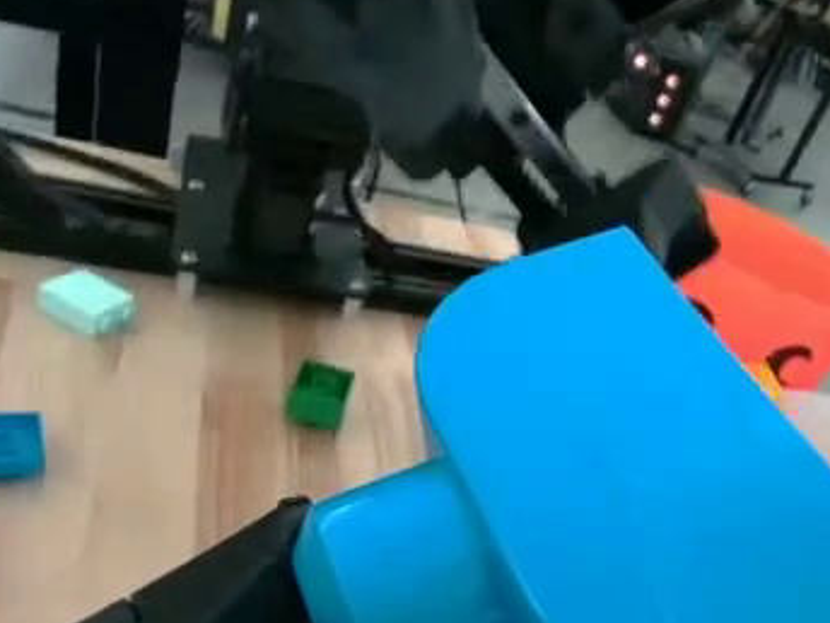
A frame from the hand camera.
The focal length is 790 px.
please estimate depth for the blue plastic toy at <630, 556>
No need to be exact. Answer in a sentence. It's 8 cm away.
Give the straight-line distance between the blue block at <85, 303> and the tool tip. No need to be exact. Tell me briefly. Close to 41 cm.
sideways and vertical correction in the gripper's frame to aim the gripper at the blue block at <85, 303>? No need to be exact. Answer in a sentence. Go 24 cm left and 4 cm down.
